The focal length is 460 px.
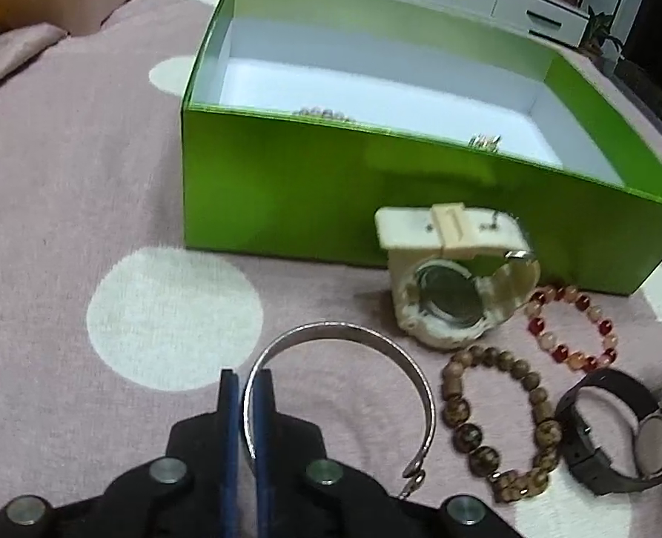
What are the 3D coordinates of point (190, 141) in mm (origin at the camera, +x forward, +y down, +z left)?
(152, -46, 49)

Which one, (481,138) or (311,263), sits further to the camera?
(481,138)

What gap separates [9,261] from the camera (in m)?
0.167

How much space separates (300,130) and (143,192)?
0.104 meters

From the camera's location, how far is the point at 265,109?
0.917ft

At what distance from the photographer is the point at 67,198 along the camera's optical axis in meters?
0.199

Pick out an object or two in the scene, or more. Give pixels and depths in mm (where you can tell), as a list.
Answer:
- green box (391, 196): 179 mm
- black watch (620, 433)
- brown bead bracelet (502, 427)
- silver bangle (347, 333)
- cream watch (455, 272): 201 mm

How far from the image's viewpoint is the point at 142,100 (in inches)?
10.51

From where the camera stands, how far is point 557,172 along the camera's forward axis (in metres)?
0.172

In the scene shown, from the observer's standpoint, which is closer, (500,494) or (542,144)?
(500,494)

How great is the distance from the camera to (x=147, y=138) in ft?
0.794

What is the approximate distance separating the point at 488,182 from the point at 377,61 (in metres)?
0.203

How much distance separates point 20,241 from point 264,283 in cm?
11.7

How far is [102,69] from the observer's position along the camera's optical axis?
0.944ft

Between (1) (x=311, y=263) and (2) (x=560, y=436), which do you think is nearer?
(2) (x=560, y=436)

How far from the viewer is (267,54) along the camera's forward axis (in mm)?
321

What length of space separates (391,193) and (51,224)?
6.14 inches

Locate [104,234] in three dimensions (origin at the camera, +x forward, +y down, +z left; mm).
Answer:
(190, -16, 103)
